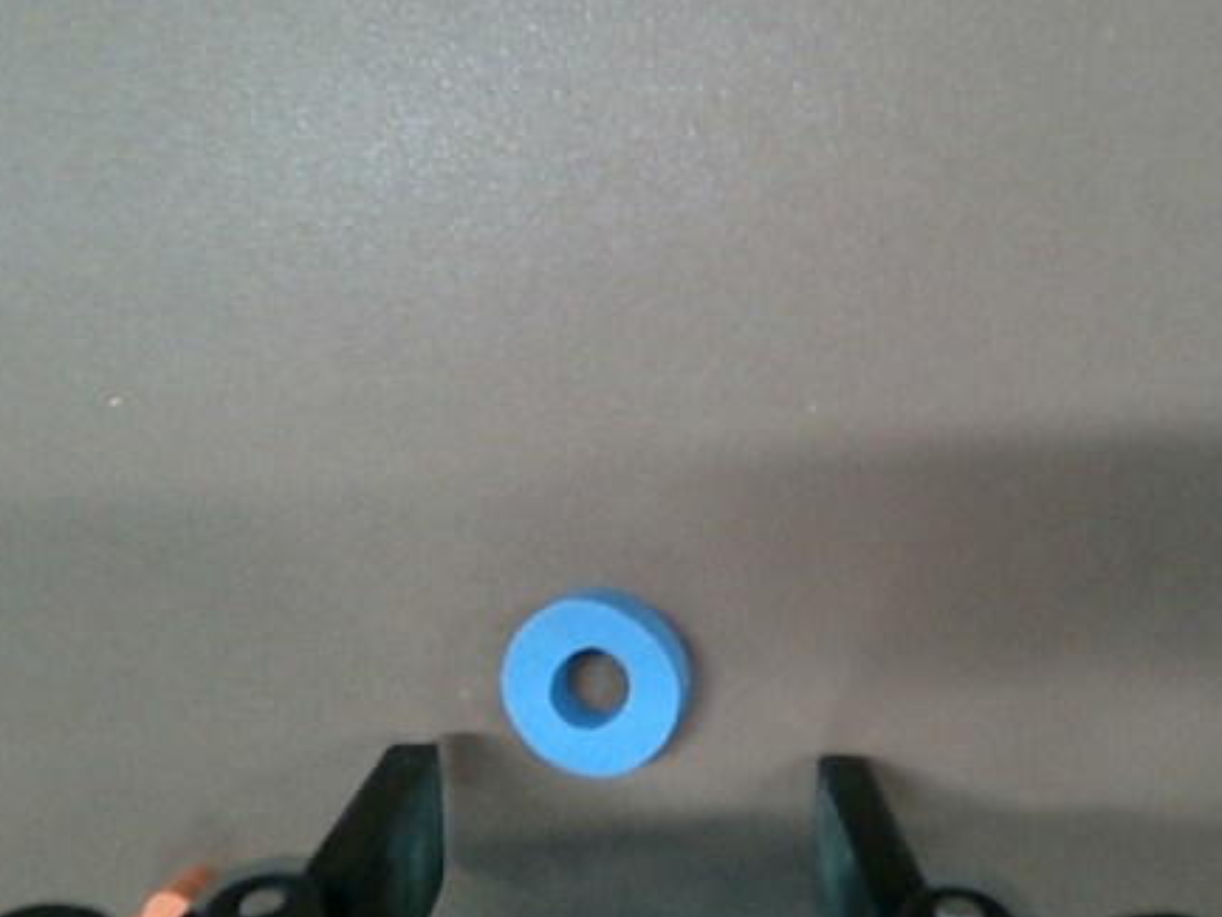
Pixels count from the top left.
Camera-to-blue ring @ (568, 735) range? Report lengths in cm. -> 15.1 centimeters.
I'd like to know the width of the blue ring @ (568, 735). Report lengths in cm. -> 2.6 centimeters.
